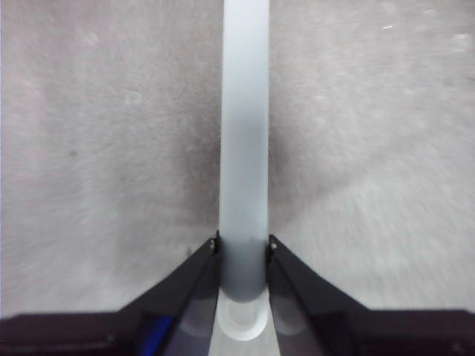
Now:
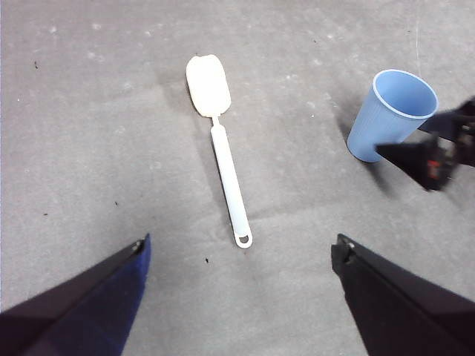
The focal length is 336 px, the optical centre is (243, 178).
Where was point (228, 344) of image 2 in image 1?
out of view
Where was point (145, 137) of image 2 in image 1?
[125, 53]
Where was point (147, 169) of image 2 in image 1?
[123, 104]
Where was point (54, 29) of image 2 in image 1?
out of view
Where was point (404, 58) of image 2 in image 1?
out of view
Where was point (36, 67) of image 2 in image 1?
out of view
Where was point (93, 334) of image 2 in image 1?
on the gripper
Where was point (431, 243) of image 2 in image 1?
out of view
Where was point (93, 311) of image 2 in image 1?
on the gripper
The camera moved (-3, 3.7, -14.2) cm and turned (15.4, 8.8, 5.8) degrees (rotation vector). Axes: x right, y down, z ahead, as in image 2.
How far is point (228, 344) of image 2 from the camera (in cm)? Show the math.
Same point in image 1: out of view, so can't triangulate
Depth by eye ≈ 32.3 cm
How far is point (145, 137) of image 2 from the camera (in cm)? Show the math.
Same point in image 1: (125, 53)
Lens distortion: small
Without the rotation = (125, 53) rotated by (-15.4, -8.8, -5.8) degrees = (64, 159)
Disparity in x = 64 - 145 = -81 px
Pixels from centre = 64 - 243 = -179 px
Depth = (focal length · move right - pixels from centre · move ahead) / disparity = (336 · (-3) - (-179) · (-14.2)) / (-81) = (-1008 - 2541.8) / (-81) = -3549.8 / (-81) = 43.8 cm
